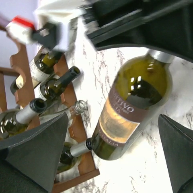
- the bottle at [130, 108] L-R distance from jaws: right 0.8 in
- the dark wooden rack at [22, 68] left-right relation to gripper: left
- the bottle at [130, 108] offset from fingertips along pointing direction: 1.3 in
